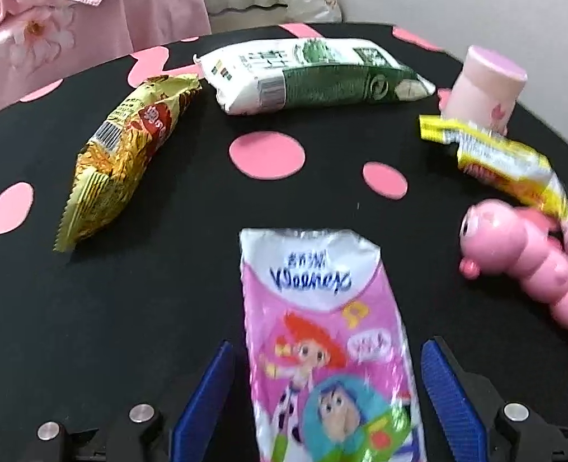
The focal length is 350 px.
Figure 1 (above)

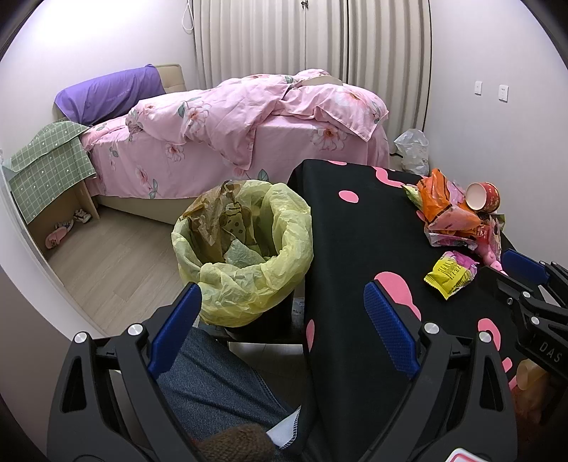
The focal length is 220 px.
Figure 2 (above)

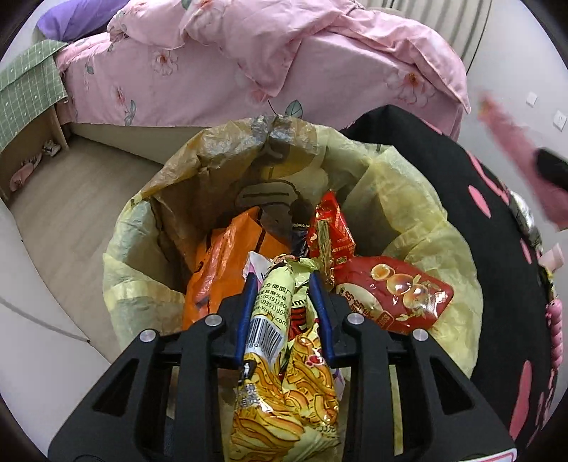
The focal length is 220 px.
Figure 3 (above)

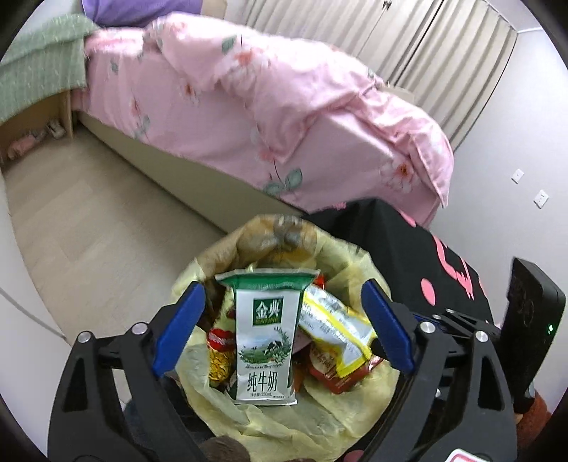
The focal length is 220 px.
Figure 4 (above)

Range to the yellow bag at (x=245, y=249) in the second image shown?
39.3 centimeters
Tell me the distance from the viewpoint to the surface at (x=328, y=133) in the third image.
16.6 centimeters
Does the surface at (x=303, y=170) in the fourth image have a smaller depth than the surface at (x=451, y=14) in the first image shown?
Yes
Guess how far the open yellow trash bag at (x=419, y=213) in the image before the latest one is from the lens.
13.9 centimeters
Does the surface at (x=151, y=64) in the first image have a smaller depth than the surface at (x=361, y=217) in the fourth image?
Yes
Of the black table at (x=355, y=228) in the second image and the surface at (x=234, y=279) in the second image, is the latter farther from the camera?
No
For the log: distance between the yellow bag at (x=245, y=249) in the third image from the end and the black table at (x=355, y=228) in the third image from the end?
19.7 centimeters
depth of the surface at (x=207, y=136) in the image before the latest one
13.9 centimeters
